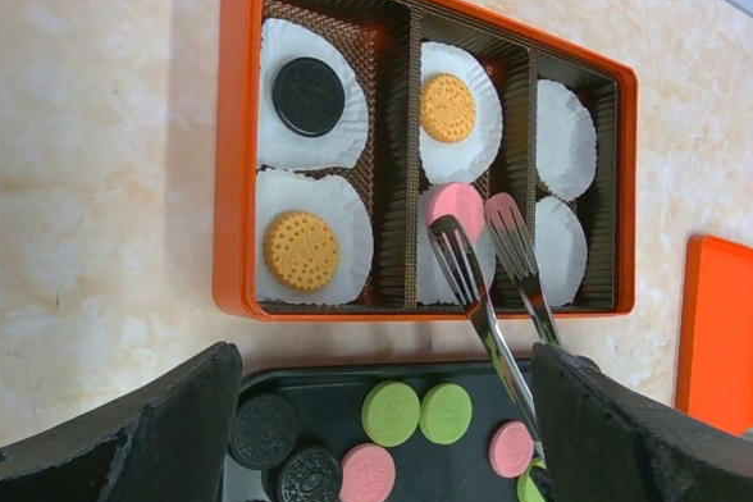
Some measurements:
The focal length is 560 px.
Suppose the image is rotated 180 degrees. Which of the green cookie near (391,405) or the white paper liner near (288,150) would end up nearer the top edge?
the green cookie
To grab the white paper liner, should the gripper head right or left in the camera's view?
left
